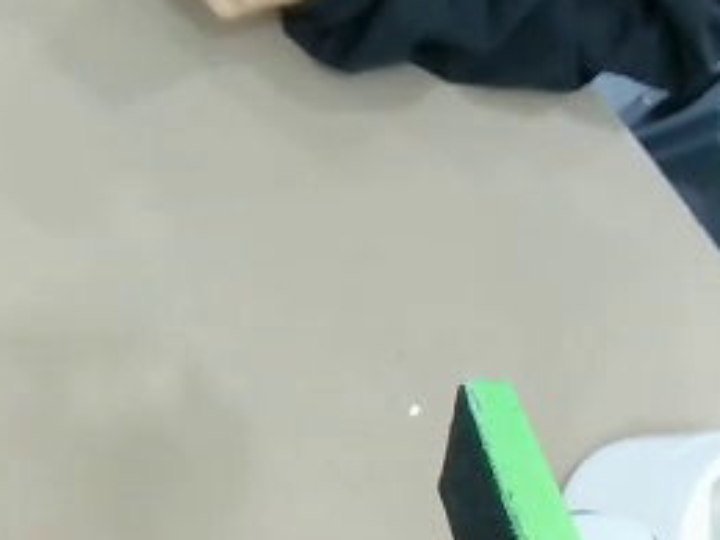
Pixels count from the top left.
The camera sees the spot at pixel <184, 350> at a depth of 0.525 meters.
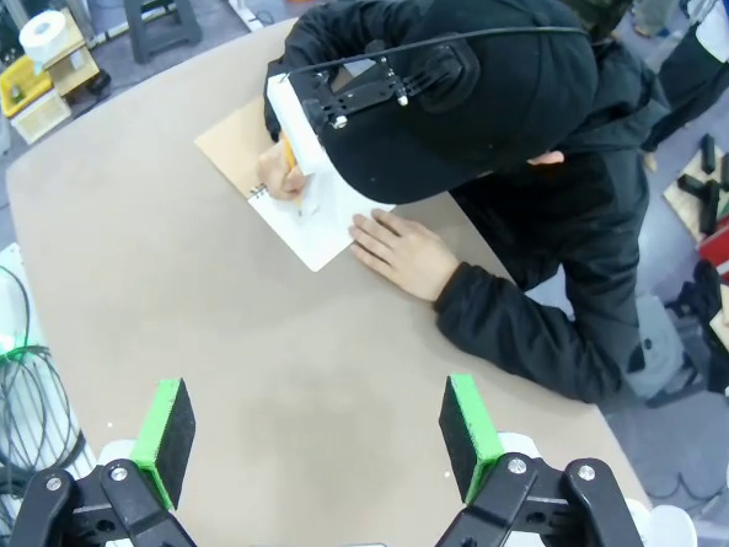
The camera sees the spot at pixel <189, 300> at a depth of 0.542 meters.
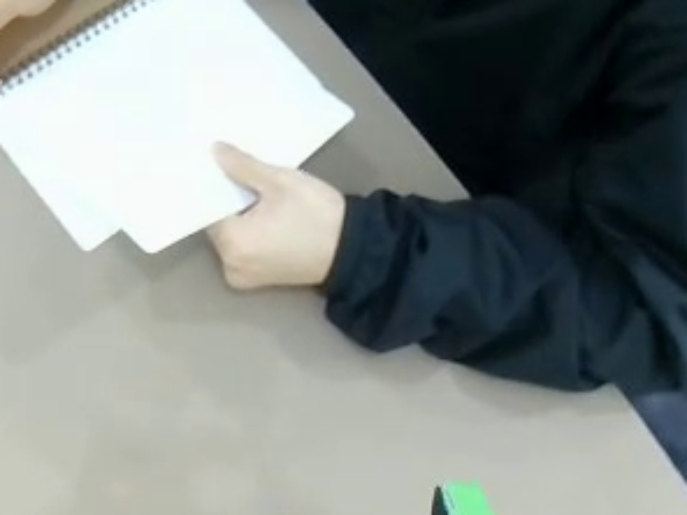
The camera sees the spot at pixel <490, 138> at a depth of 0.610 meters.
